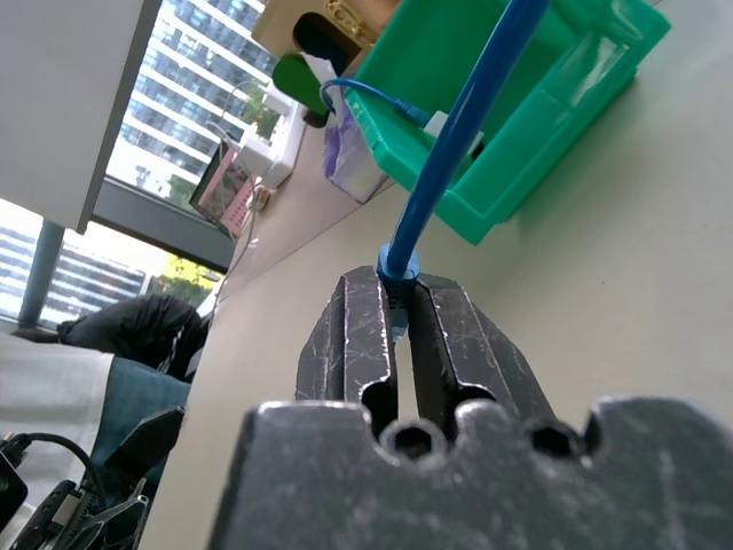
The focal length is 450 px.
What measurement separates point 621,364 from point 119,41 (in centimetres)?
90.4

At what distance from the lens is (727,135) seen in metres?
0.164

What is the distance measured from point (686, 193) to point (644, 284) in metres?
0.038

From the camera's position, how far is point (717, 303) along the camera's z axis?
0.146 metres

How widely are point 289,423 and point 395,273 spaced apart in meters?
0.045

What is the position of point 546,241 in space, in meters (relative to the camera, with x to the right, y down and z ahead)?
(0.091, -0.016, 0.217)

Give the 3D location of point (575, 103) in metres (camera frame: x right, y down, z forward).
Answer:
(0.089, -0.070, 0.184)

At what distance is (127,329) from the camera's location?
43.34 inches

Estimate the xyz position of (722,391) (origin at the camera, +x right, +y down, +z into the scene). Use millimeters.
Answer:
(111, 36, 136)

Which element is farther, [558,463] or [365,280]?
[365,280]

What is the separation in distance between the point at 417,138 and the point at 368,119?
0.040 meters

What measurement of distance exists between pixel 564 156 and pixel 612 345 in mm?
103

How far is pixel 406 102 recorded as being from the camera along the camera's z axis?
30.0 cm

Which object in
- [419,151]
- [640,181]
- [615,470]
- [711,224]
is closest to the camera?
[615,470]

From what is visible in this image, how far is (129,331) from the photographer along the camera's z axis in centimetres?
110.3

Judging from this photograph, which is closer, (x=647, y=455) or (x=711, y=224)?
(x=647, y=455)

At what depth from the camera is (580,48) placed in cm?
17.9

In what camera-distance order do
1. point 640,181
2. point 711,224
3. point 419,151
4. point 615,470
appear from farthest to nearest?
point 419,151, point 640,181, point 711,224, point 615,470

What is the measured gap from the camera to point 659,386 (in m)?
0.151

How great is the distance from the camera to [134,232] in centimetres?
100.8

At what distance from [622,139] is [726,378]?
11.5cm

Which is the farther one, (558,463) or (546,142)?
(546,142)

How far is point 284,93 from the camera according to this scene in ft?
1.417
